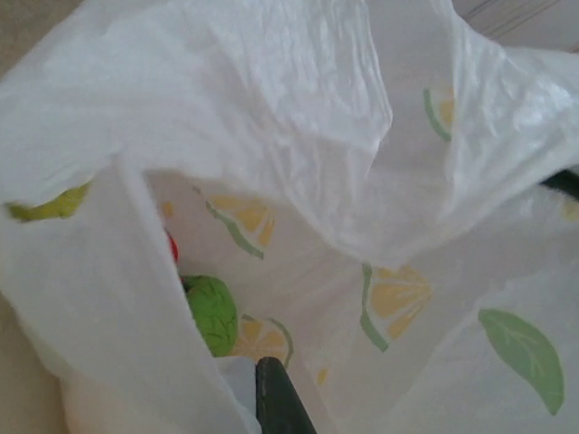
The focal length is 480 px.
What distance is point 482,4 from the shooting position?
2.034ft

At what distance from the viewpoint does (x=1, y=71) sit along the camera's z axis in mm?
340

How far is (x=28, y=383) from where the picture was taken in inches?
11.18

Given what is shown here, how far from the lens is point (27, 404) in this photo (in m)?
0.280

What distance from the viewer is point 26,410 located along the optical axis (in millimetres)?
278
